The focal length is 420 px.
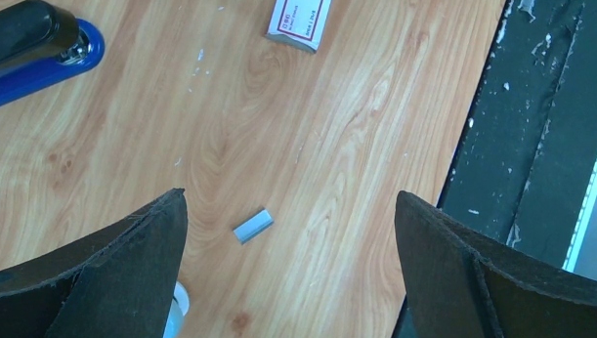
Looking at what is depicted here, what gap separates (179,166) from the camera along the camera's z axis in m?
0.30

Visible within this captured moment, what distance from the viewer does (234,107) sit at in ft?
1.01

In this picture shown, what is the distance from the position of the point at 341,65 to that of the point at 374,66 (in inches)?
1.05

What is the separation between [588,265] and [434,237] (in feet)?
1.08

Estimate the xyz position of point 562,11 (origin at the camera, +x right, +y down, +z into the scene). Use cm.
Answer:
(22.1, -13.2, 34.8)

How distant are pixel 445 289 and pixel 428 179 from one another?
0.24 m

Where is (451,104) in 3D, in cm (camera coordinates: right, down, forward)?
(12.3, -5.2, 33.7)

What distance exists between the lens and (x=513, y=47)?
34.3 cm

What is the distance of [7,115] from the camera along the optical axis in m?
0.28

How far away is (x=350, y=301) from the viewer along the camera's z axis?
32.7 cm

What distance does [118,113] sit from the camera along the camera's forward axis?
29.6 cm

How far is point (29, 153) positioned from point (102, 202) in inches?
2.32

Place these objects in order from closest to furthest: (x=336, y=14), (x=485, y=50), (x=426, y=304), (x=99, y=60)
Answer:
(x=426, y=304) → (x=99, y=60) → (x=336, y=14) → (x=485, y=50)

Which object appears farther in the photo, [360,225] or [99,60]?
[360,225]

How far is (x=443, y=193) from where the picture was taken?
340 mm

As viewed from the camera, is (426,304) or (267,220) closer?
(426,304)

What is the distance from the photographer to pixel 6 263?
0.941 feet

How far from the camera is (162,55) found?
300mm

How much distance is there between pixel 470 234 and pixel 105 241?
0.285 feet

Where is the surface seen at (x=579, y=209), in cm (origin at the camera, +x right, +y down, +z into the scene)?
(23.3, 3.3, 35.2)

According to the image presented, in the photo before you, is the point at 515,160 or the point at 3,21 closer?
the point at 3,21

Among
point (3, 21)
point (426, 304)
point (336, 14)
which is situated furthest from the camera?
point (336, 14)

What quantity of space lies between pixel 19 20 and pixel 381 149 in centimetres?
25.1
